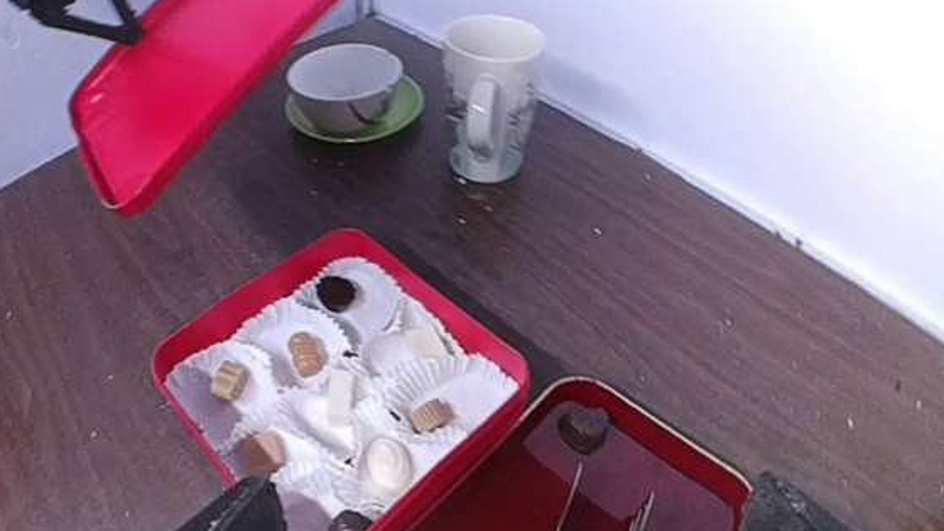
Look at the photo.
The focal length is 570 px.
**Question:** Should the robot move its gripper left or right to line up with the cup at pixel (480, 102)?
**Answer:** Left.

**Question:** In the camera's frame, what displacement brings the chocolate at pixel (585, 426) to where the shallow red tray at pixel (152, 100) is? Give left/right, up/down and forward/back.
**Answer:** Left by 27.4 centimetres, up by 21.1 centimetres, back by 4.5 centimetres.

**Question:** To head to the chocolate at pixel (585, 426), should the cup at pixel (480, 102) move down or up in the image?
**Answer:** Down.

